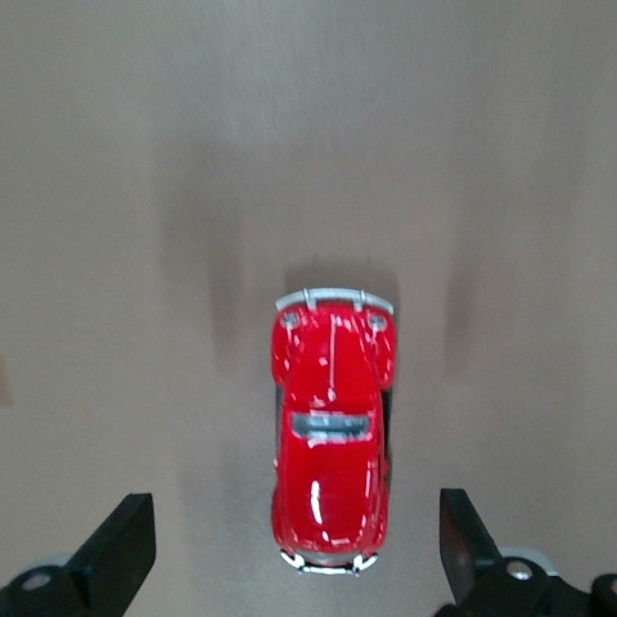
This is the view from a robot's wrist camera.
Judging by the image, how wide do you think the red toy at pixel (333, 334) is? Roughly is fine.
approx. 4cm
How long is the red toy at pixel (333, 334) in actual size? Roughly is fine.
approx. 11cm
